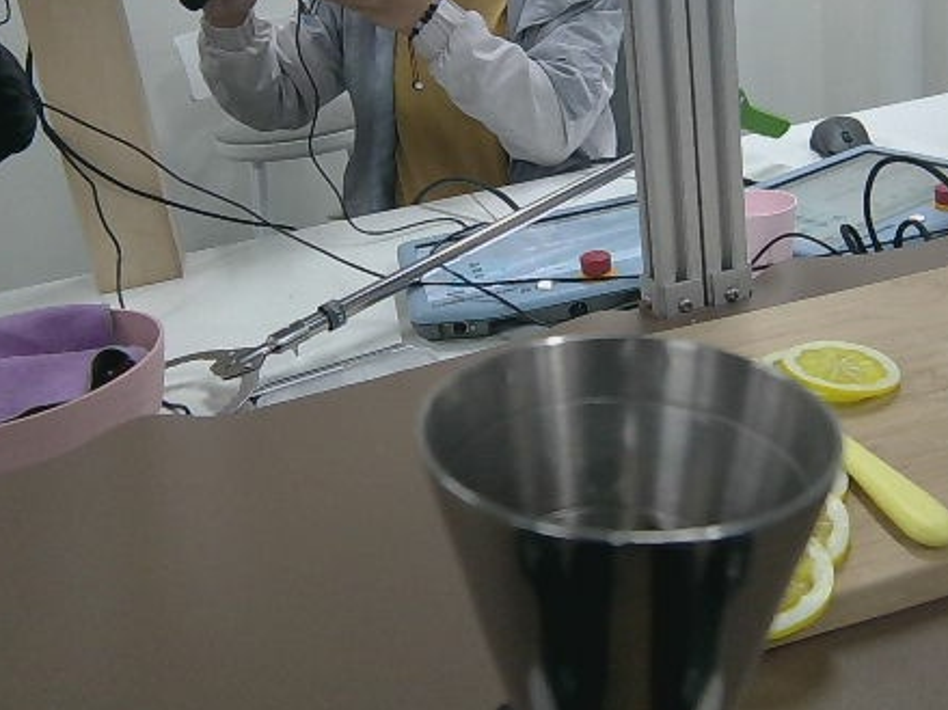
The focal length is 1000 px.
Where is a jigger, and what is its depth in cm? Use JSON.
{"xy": [633, 484], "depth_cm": 12.9}
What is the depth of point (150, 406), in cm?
71.7
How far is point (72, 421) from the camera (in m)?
0.641
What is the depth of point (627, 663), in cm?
10.0
